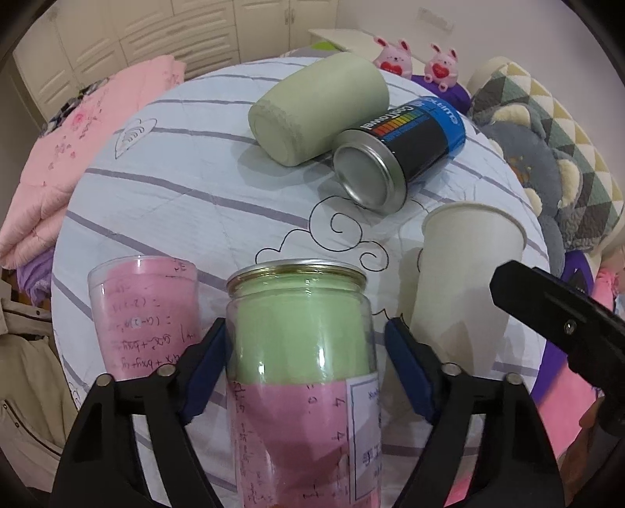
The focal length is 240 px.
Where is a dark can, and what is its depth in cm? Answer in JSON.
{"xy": [378, 156], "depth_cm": 12.3}
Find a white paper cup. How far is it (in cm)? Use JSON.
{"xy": [469, 238], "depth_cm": 9.5}
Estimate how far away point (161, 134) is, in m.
0.200
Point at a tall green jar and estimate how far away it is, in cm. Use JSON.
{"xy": [298, 316], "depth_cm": 8.6}
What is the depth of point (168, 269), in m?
0.094
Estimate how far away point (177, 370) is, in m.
0.072
